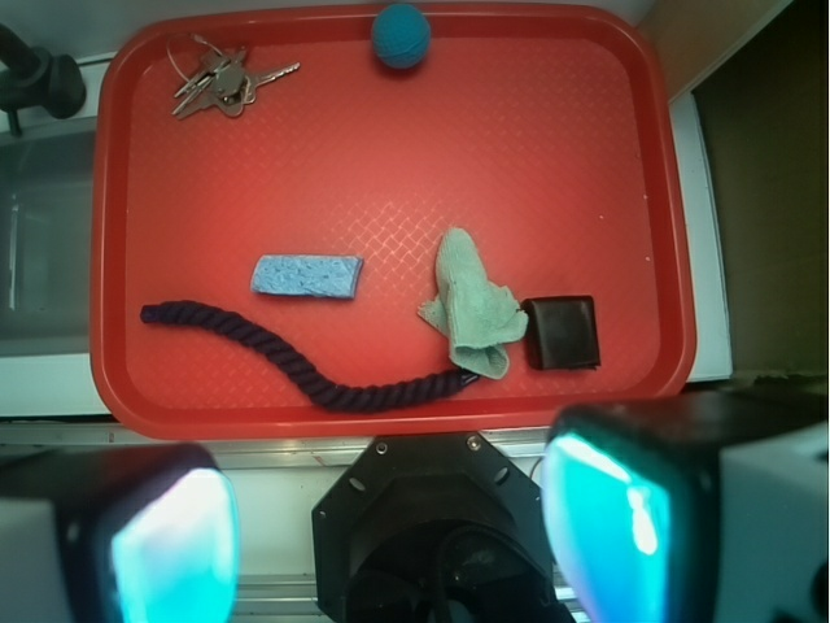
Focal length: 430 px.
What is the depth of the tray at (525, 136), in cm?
31.3
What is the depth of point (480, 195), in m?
0.32
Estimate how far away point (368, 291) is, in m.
0.31
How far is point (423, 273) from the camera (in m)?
0.31
